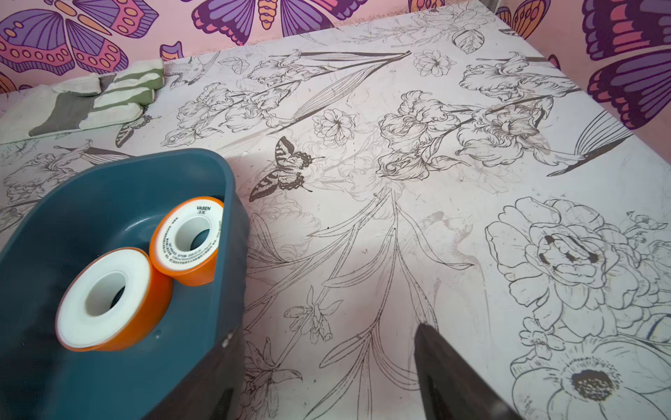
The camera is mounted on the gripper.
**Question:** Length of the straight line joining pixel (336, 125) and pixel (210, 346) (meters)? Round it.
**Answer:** roughly 0.24 m

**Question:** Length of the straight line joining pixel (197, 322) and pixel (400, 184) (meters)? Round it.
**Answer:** roughly 0.21 m

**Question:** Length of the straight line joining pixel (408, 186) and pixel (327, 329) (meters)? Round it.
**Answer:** roughly 0.15 m

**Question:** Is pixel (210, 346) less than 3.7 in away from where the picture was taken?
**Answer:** no

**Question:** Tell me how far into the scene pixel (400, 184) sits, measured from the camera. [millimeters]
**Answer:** The depth is 239 mm.

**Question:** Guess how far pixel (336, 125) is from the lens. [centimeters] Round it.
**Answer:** 29 cm.

